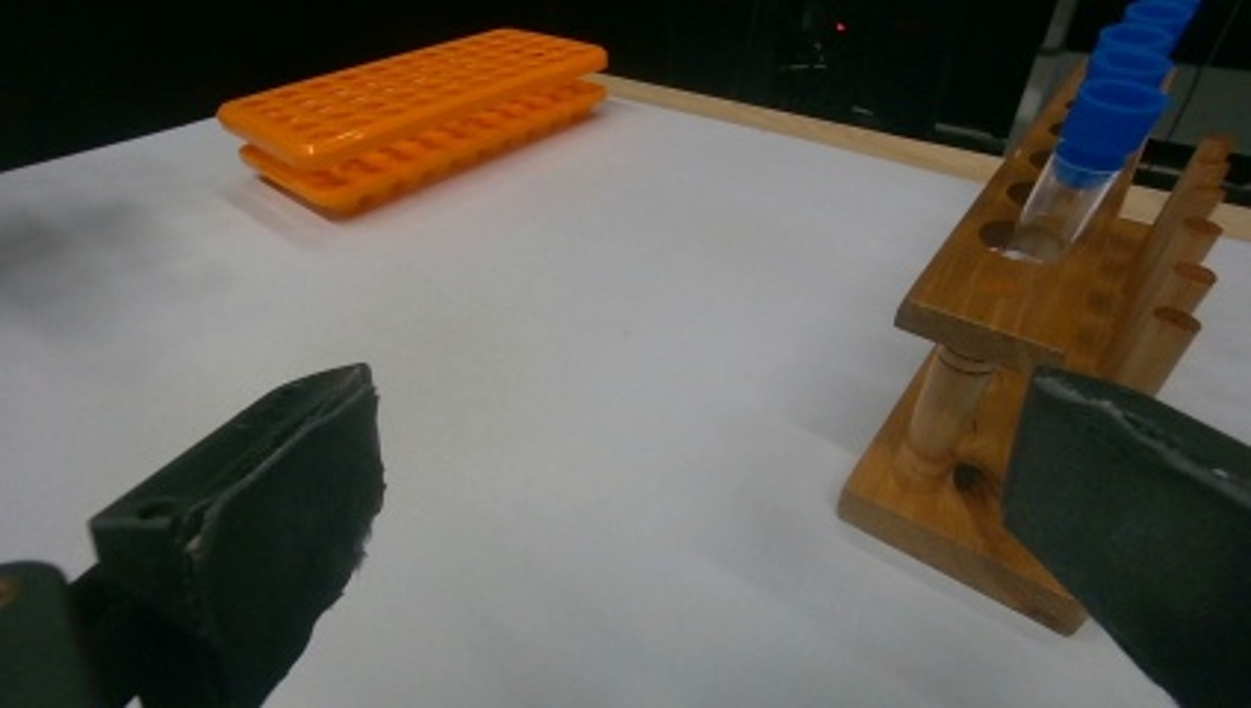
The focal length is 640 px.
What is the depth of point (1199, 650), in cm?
6.3
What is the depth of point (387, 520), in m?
0.211
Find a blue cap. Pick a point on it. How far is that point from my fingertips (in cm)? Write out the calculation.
Where the fingertips would meet: at (674, 390), depth ≈ 11.2 cm
Blue cap: at (1119, 107), depth ≈ 15.4 cm
Ahead = object depth - fingertip depth = 15.4 - 11.2 = 4.2 cm
Right of the fingertips ≈ 11.1 cm
Down from the fingertips ≈ -6.6 cm
Straight-line distance = sqrt(ahead^2 + right^2 + down^2) = sqrt(4.2^2 + 11.1^2 + (-6.6)^2) = 13.6 cm
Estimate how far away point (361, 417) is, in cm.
7.9
